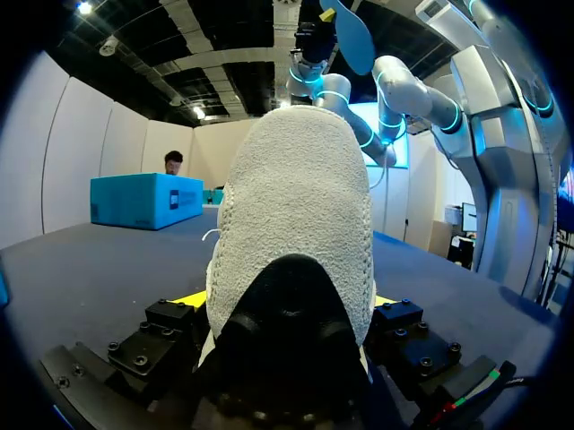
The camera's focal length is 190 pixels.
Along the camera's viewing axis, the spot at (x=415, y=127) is 255 cm out.
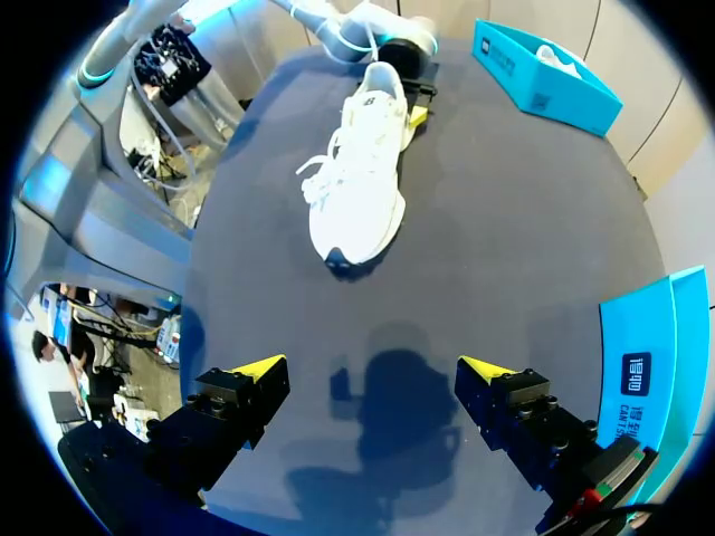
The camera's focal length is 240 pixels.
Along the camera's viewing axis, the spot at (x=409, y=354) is 24 cm out.
